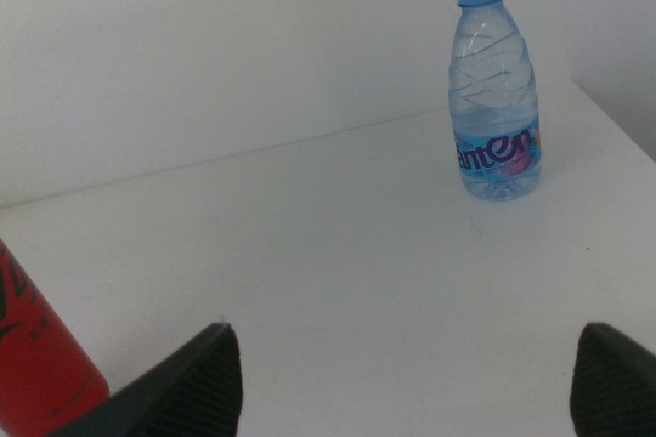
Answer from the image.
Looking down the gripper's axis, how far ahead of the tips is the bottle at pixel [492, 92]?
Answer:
The remaining forward travel before the fingers are even with the bottle at pixel [492, 92] is 30.0 centimetres.
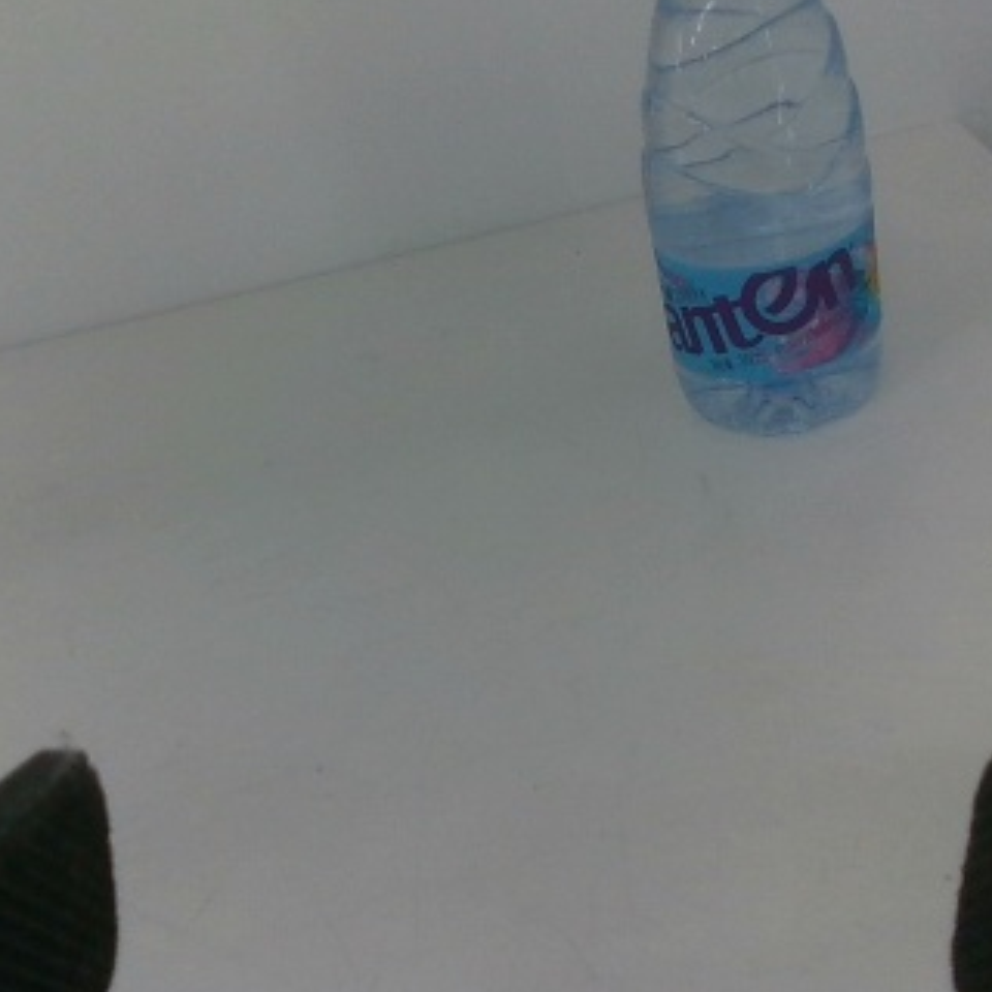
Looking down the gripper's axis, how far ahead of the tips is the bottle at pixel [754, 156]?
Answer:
The remaining forward travel before the fingers are even with the bottle at pixel [754, 156] is 30.0 centimetres.
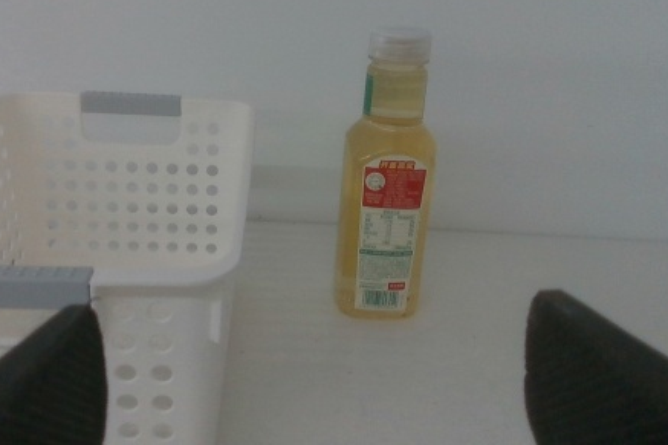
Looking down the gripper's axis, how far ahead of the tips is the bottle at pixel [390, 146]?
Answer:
The remaining forward travel before the fingers are even with the bottle at pixel [390, 146] is 30.8 centimetres.
